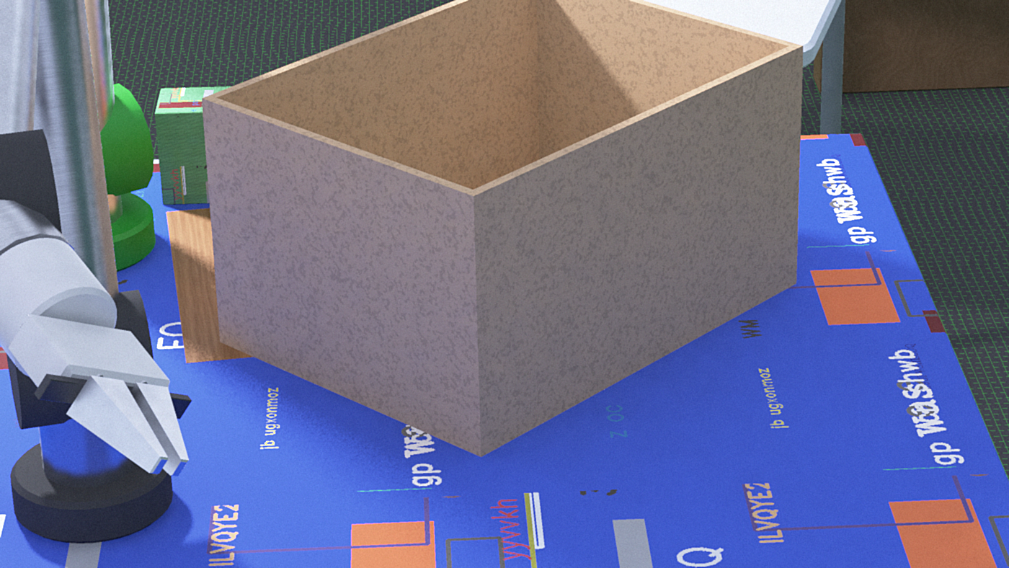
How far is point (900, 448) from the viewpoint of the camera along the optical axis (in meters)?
2.085

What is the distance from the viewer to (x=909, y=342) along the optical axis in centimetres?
224.5

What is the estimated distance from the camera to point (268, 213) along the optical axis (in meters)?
2.166

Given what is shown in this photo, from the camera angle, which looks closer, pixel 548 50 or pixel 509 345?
pixel 509 345

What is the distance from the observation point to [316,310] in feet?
7.108

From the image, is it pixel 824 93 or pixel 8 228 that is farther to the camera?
pixel 824 93

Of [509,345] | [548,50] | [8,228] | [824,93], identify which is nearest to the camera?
[8,228]

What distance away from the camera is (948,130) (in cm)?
421.1

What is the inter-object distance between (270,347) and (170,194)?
0.347 meters

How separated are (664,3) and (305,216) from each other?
4.492 feet

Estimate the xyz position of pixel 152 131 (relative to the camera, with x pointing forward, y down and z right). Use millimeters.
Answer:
(4277, -241, -556)

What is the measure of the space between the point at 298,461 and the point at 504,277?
21.7 cm

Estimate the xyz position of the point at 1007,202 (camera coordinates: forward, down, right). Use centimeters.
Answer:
(396.3, -11.9, 73.6)

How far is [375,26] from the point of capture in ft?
15.362

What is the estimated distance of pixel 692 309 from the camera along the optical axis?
2.242m

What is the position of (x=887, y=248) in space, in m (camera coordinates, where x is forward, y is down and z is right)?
(2.409, -0.032, 0.341)

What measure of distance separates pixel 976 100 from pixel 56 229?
114.39 inches

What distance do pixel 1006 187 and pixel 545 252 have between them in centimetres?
207.0

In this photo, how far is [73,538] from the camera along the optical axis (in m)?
1.979

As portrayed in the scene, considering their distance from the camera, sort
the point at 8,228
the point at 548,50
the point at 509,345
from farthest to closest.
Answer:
the point at 548,50 > the point at 509,345 > the point at 8,228

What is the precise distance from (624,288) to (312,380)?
10.46 inches

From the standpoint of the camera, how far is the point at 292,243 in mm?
2158
